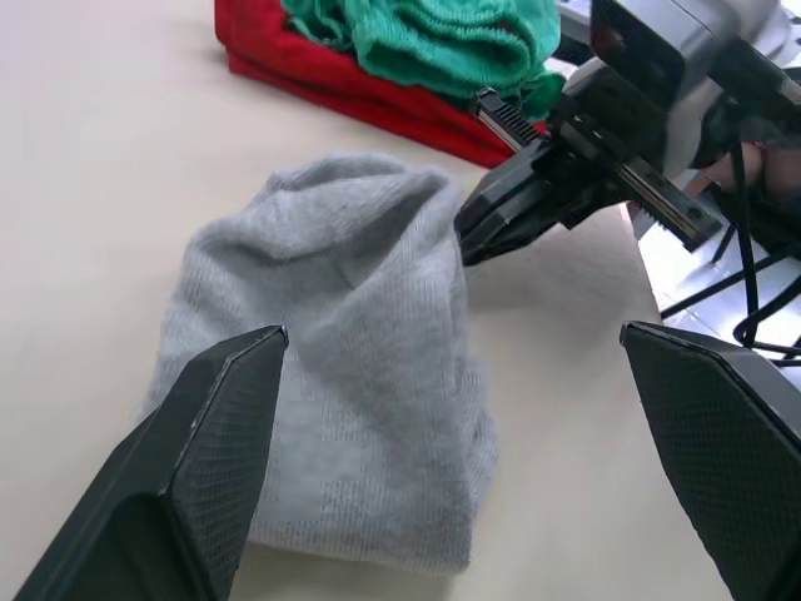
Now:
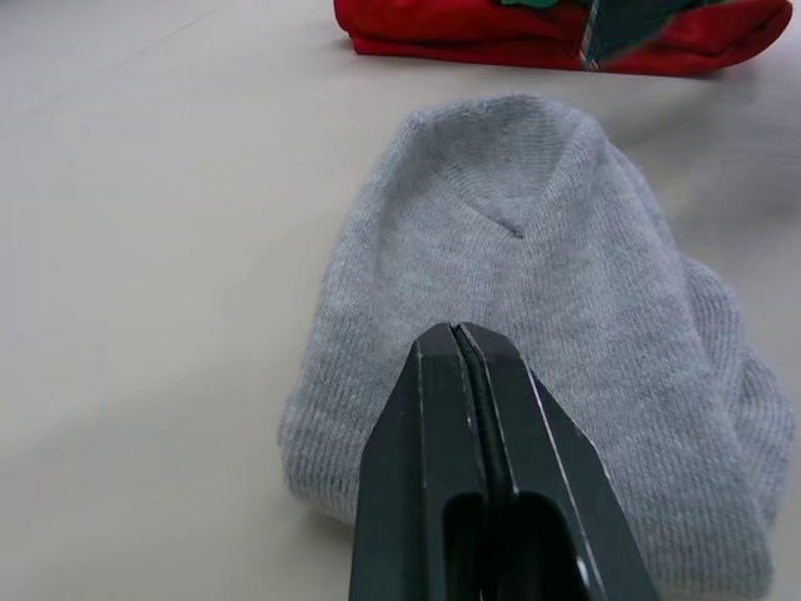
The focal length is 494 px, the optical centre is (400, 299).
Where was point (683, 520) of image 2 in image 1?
[407, 515]
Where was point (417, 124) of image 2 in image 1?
[277, 194]
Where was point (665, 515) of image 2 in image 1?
[397, 512]
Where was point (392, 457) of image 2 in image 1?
on the gripper
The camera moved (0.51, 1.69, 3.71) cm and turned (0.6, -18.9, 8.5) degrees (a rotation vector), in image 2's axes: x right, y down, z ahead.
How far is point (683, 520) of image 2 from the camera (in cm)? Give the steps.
In image 1: (407, 515)
Lens distortion: small
Corrected for the turn = (407, 515) rotated by (-0.6, 18.9, -8.5) degrees = (613, 521)
Parallax in x = 613 - 683 = -70 px
Pixels from centre = 613 - 400 = 213 px
Depth = (focal length * move right - pixels from centre * move ahead) / parallax = (494 * 0.51 - 213 * 3.71) / (-70) = (251.94 - 790.23) / (-70) = -538.29 / (-70) = 7.7 cm
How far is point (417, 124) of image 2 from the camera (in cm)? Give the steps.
In image 1: (277, 194)
Lens distortion: small
Corrected for the turn = (277, 194) rotated by (-0.6, 18.9, -8.5) degrees = (429, 209)
Parallax in y = 209 - 124 = 85 px
Pixels from centre = 209 - 299 = -90 px
Depth = (focal length * move down - pixels from centre * move ahead) / parallax = (494 * 1.69 - (-90) * 3.71) / 85 = (834.86 - (-333.9)) / 85 = 1168.76 / 85 = 13.8 cm
